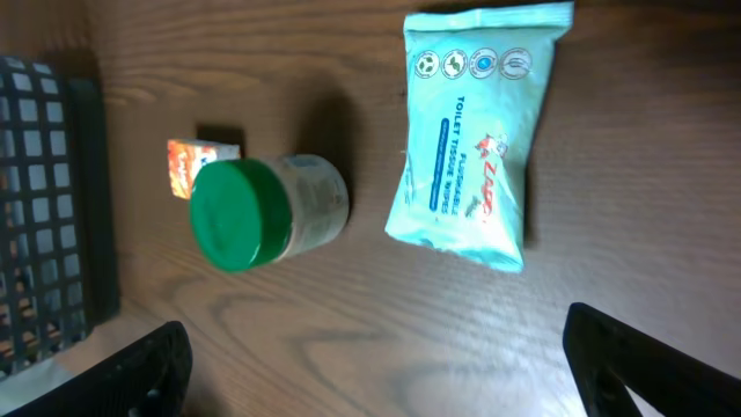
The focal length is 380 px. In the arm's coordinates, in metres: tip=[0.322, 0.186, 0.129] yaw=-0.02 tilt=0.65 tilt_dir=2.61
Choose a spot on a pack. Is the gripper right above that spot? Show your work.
Pack: pixel (479, 140)
Where the gripper would land: (493, 252)
Gap right in the picture ≈ -0.007 m
Gap up in the picture ≈ 0.056 m
Picture right, in the arm's axes = (cos(yaw), sin(yaw)) = (cos(-0.02), sin(-0.02)) = (1.000, -0.020)
Picture up, in the arm's axes = (-sin(yaw), cos(yaw)) = (0.020, 1.000)
Move = gap right · picture right + gap up · picture up = -0.007 · (1.000, -0.020) + 0.056 · (0.020, 1.000) = (-0.006, 0.056) m
New position = tip + move = (0.322, 0.186) + (-0.006, 0.056) = (0.316, 0.242) m
Distance to move = √((-0.006)² + 0.056²) = 0.056 m
Lined up (within 0.02 m)? 0.056 ≥ 0.02, so no
